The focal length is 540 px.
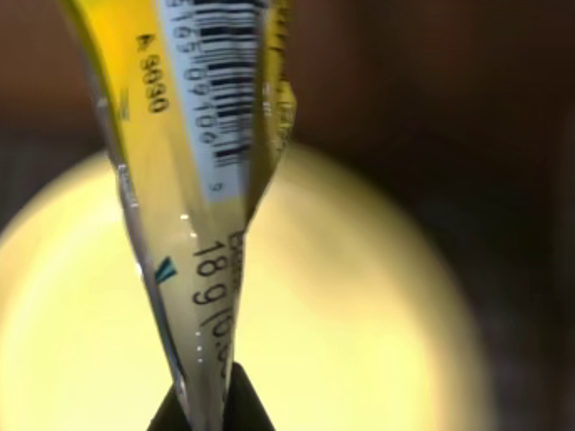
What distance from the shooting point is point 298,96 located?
231 millimetres

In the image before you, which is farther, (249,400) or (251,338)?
(251,338)

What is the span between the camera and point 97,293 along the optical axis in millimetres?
207

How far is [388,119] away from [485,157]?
39 millimetres

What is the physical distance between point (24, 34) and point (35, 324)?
13.6 cm

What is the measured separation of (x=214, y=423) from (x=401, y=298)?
13.5 cm

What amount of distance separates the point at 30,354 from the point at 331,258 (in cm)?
12.2

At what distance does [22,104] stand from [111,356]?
121 millimetres

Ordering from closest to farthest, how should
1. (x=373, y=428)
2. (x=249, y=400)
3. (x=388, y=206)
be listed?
(x=249, y=400) < (x=373, y=428) < (x=388, y=206)

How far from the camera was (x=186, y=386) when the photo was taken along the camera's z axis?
2.97 inches

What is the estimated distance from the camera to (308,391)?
205 millimetres

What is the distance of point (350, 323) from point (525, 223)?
0.250ft

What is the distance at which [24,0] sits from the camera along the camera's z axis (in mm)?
242

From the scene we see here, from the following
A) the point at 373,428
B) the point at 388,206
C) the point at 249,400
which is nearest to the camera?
the point at 249,400

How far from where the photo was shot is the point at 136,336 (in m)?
0.21

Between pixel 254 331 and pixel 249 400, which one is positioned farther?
pixel 254 331

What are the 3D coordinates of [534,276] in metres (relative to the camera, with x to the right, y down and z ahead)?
(0.089, 0.022, 0.214)

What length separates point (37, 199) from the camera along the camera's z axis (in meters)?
0.20

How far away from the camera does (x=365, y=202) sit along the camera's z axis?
0.720 ft

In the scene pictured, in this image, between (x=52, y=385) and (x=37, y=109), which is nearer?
(x=52, y=385)

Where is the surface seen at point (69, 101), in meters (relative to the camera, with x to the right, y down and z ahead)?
(-0.098, -0.052, 0.232)

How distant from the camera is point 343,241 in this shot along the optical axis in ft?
0.67

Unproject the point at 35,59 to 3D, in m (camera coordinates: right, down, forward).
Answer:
(-0.116, -0.073, 0.236)
